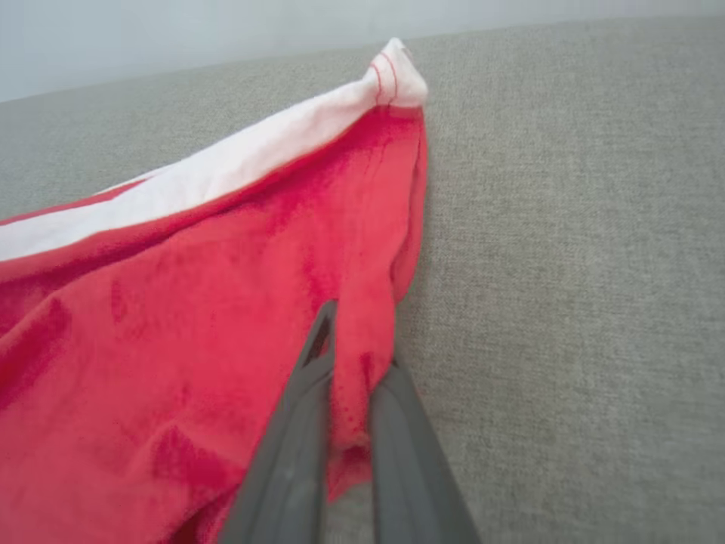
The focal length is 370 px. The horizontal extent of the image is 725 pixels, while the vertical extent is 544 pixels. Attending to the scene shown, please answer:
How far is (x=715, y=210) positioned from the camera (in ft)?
0.389

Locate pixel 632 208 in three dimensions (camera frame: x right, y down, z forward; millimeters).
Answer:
(93, -22, 126)

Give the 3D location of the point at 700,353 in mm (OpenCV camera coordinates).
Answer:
(94, 23, 98)

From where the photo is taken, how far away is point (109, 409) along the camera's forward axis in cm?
12.4

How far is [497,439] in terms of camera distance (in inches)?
3.94

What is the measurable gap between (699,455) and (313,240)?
13.2 centimetres

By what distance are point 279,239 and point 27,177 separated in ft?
0.792

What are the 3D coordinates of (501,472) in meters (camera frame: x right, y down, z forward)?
(0.038, 0.055, 0.096)

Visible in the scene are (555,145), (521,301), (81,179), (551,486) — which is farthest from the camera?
(81,179)

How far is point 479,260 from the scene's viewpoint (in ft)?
0.429

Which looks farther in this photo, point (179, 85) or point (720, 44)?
point (179, 85)

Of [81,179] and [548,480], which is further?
[81,179]

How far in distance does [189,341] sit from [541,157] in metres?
0.152

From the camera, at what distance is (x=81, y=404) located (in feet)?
0.416

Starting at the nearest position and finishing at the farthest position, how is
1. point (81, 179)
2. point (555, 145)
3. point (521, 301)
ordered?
1. point (521, 301)
2. point (555, 145)
3. point (81, 179)

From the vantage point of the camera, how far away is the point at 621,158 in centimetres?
13.9

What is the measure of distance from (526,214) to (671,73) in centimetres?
10.1

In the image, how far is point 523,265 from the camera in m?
0.125

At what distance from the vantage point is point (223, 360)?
12.6cm

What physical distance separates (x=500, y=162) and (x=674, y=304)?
8.0 cm

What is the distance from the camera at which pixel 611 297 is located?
0.368 ft

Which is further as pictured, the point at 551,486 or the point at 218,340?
the point at 218,340

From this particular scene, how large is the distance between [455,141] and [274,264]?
3.75 inches
